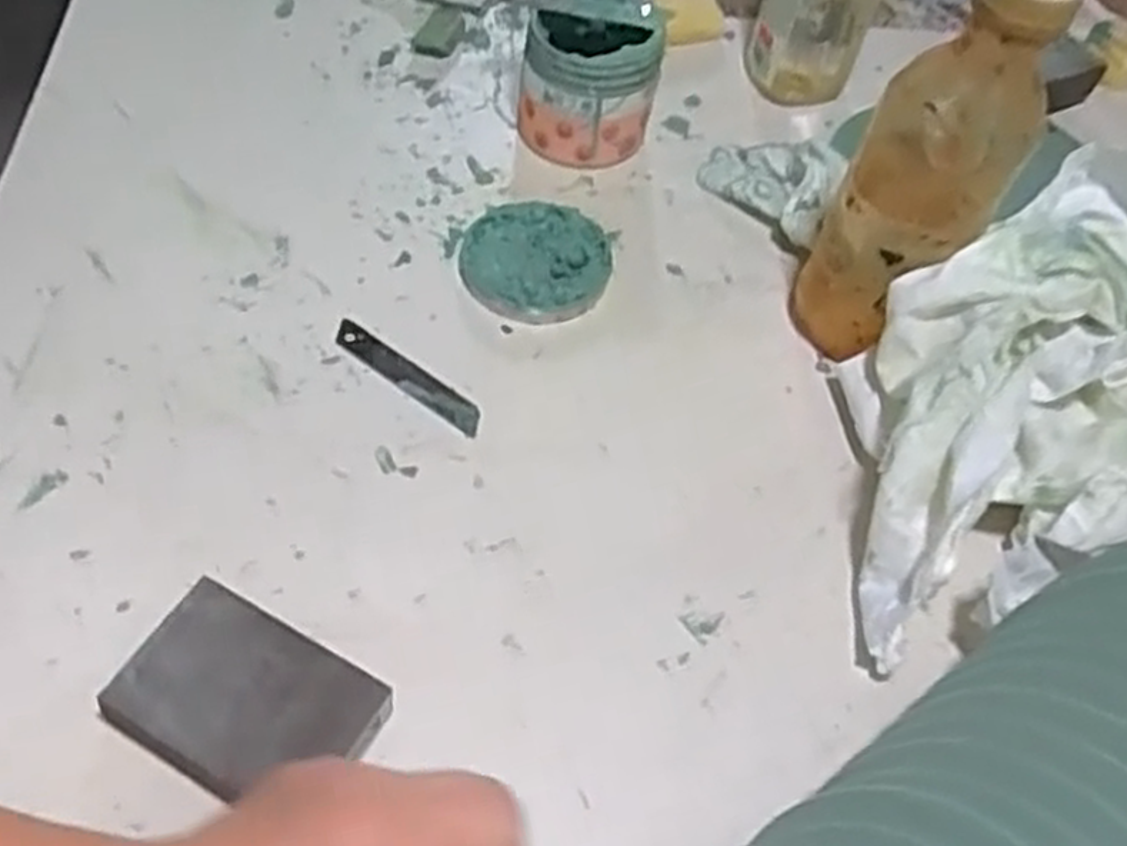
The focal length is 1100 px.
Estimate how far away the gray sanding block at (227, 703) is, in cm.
45.1
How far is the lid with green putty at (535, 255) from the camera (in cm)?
61.9
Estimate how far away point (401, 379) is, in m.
0.57
